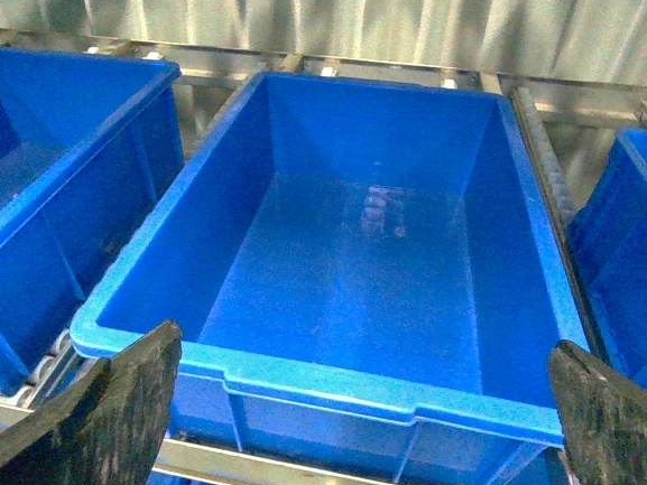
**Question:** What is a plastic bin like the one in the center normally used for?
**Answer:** It is normally used for storing, sorting or carrying items.

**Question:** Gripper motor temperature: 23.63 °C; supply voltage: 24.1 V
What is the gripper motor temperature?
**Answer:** The gripper motor temperature is 23.63 °C.

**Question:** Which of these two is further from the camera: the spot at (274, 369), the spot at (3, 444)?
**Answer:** The spot at (274, 369).

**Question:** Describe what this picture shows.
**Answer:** An empty blue rectangular bin sits on a metal frame between parts of other blue bins, with dark gripper fingers at the lower left and right edges.

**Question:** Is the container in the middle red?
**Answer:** No, it's blue.

